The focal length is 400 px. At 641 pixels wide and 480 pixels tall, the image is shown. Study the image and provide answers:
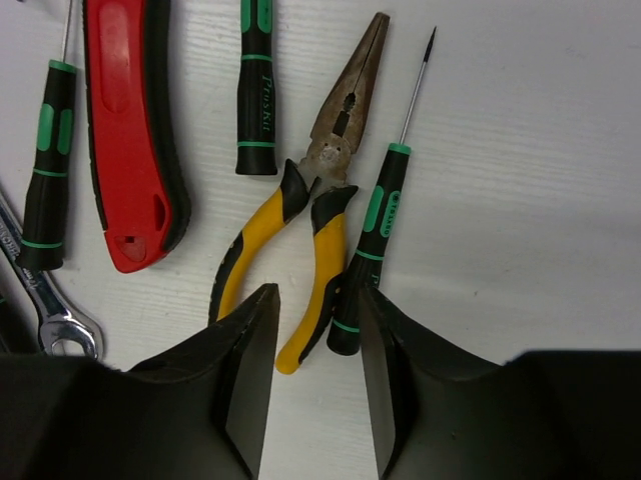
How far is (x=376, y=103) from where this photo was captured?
0.170 meters

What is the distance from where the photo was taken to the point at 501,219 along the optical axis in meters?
0.177

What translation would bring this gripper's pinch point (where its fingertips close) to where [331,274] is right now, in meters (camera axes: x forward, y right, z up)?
(0.028, 0.006, 0.005)

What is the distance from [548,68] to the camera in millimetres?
161

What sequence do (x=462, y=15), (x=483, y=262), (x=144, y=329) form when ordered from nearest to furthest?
1. (x=462, y=15)
2. (x=483, y=262)
3. (x=144, y=329)

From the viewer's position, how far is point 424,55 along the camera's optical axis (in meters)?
0.164

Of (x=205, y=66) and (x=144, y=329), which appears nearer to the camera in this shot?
(x=205, y=66)

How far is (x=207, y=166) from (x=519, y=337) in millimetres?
169

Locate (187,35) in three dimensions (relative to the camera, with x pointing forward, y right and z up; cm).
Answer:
(17.0, -5.6, 8.8)

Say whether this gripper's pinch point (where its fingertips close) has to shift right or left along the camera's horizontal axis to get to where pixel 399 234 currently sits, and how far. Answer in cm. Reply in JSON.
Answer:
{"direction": "right", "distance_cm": 3.8}

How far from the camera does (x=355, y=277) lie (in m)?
0.177

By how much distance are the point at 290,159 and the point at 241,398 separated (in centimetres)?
11.1

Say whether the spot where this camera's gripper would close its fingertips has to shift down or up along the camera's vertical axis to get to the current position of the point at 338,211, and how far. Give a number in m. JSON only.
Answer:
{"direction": "up", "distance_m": 0.032}

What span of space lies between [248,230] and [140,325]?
84 mm

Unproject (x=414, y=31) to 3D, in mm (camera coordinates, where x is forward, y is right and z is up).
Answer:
(162, 40, 86)

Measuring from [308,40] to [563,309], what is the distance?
169 millimetres

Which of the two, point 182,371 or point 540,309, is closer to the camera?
point 182,371

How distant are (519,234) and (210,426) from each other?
0.161 meters

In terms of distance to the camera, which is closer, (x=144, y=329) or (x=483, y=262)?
(x=483, y=262)

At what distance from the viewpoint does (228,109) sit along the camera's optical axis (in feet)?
0.577

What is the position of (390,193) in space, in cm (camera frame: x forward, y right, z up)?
(17.0, 3.1, 1.9)

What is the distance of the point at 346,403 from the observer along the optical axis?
0.677ft

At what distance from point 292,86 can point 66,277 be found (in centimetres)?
15.1

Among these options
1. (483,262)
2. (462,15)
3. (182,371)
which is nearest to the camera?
(182,371)

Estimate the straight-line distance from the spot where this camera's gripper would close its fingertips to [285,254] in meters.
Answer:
0.045

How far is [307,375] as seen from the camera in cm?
20.4

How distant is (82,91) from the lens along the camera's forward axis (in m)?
0.179
